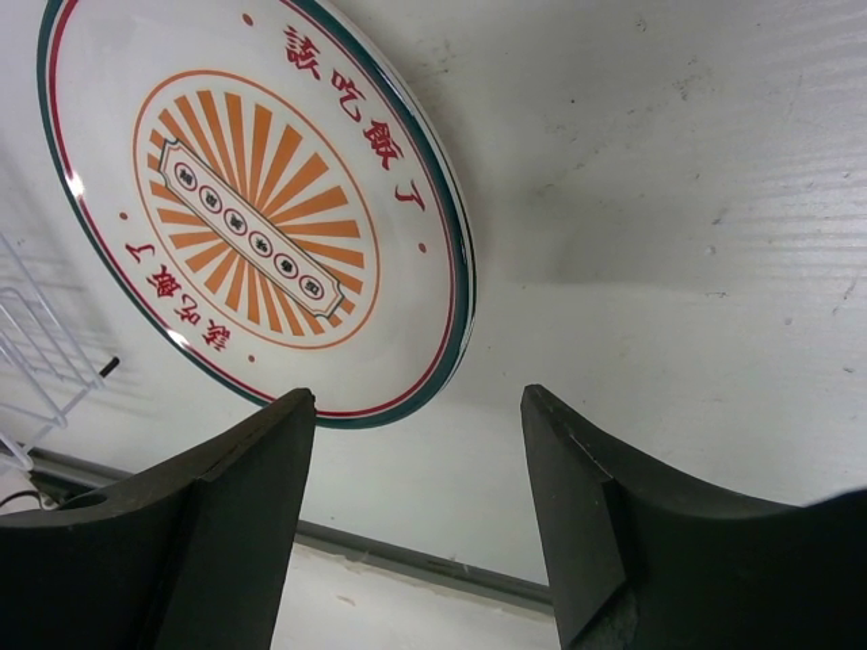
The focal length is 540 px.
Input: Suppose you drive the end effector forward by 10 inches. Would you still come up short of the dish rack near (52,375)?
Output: no
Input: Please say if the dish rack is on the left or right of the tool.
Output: left
